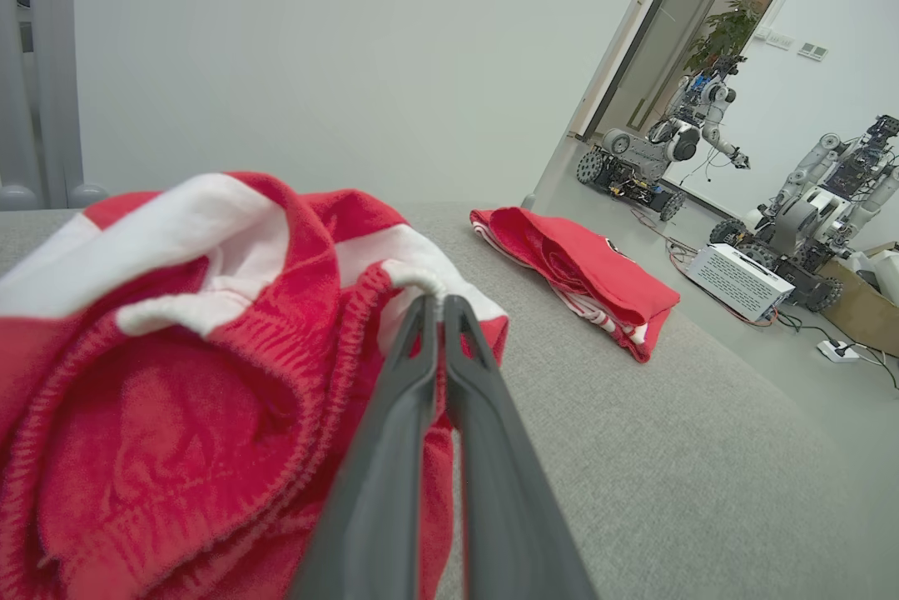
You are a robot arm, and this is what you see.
Operator: Tell me the distance from the camera to the garment at (606, 288). Answer in m.
Robot: roughly 0.34 m
Operator: Not the length, the width: how wide is the white box at (724, 272)? Answer in m.
Robot: roughly 0.20 m
Operator: Say the depth of the white box at (724, 272). Answer in m.
Robot: roughly 1.65 m
Operator: In three-dimensional space, how far apart are the garment at (606, 288) and the wheeled machine at (624, 163)? Answer in m.
Robot: roughly 2.61 m
Operator: What's the camera depth reading for the wheeled machine at (624, 163)? Answer in m.
Robot: roughly 2.56 m
